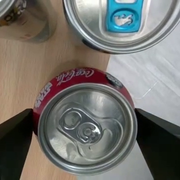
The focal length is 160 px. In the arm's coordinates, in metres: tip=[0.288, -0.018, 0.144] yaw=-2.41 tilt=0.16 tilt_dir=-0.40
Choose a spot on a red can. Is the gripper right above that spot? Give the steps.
Red can: at (83, 127)
Where the gripper would land: (85, 117)
Gap right in the image ~ -0.002 m
Gap up in the image ~ 0.001 m
Image right, in the arm's axes = (cos(yaw), sin(yaw)) = (cos(-2.41), sin(-2.41)) = (-0.744, -0.668)
Image up, in the arm's axes = (-sin(yaw), cos(yaw)) = (0.668, -0.744)
Move = gap right * image right + gap up * image up = -0.002 * (-0.744, -0.668) + 0.001 * (0.668, -0.744) = (0.002, 0.001) m
New position = tip + move = (0.288, -0.018) + (0.002, 0.001) = (0.290, -0.017) m
Distance to move = sqrt(0.002**2 + 0.001**2) = 0.002 m
Lined up (within 0.02 m)? 0.002 < 0.02, so yes
